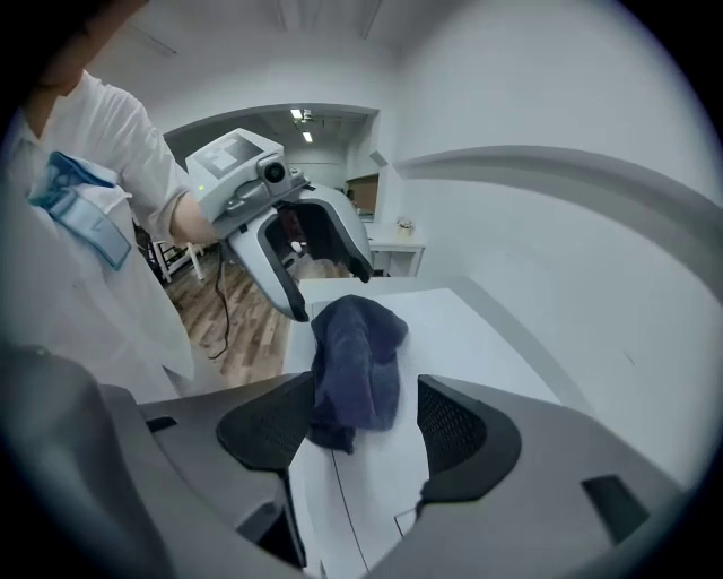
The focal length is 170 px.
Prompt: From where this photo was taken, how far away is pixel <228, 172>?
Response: Depth: 108 millimeters.

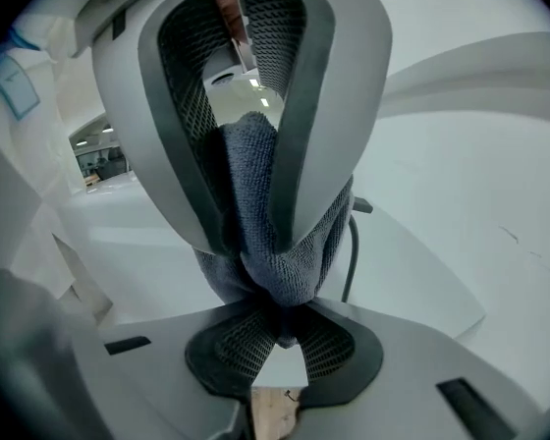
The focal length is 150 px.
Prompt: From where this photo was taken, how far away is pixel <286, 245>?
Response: Depth: 77 millimeters.

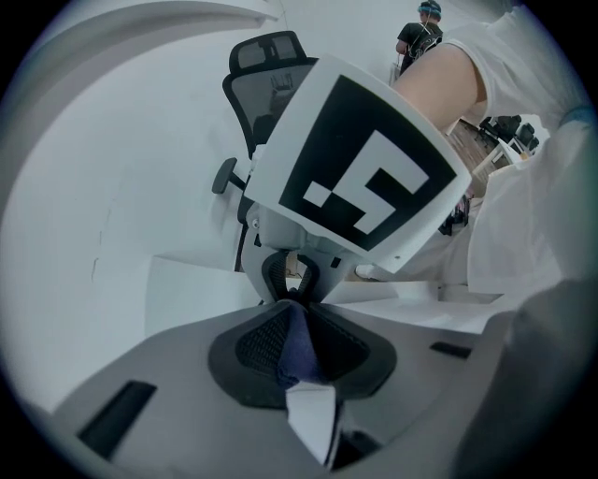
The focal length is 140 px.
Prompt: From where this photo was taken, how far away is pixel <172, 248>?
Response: Depth: 507 millimeters.

